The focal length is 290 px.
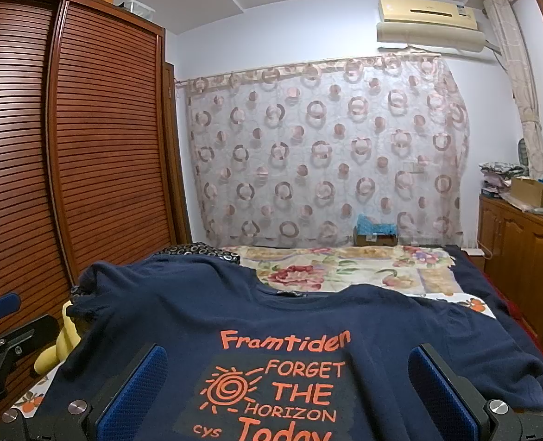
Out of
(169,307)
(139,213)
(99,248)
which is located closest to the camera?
(169,307)

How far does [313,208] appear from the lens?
220.4cm

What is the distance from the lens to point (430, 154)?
1.849 m

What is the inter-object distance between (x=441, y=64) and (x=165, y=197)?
7.046 ft

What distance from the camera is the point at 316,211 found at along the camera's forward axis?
220.2 cm

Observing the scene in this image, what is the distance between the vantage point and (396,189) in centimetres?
200.2

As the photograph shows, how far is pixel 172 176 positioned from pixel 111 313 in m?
1.237

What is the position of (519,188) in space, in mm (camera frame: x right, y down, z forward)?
(1507, -274, 1271)

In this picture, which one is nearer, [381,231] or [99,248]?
[99,248]

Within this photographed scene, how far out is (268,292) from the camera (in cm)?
51.8

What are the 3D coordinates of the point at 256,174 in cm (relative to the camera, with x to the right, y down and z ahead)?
(-12.1, -36.8, 227.0)

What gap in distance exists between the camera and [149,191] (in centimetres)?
131.5

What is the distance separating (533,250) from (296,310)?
1520 millimetres

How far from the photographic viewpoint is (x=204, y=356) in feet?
1.136

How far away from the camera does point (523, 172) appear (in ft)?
4.587

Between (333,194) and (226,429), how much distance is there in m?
2.030

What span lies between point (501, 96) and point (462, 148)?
64.7 cm

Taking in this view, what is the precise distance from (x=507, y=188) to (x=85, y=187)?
7.610 feet

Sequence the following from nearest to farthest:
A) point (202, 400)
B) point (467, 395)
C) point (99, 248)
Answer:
point (467, 395) → point (202, 400) → point (99, 248)

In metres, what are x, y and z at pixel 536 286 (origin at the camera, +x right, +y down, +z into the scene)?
(1.412, 0.288, 1.010)

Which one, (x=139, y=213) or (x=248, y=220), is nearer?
(x=139, y=213)

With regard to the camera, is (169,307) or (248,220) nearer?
(169,307)

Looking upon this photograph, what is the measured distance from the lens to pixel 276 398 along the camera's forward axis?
0.862 feet
